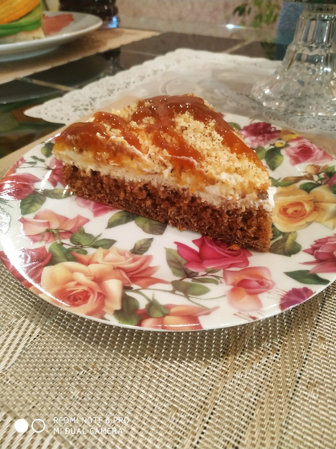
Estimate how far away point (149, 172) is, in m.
0.153
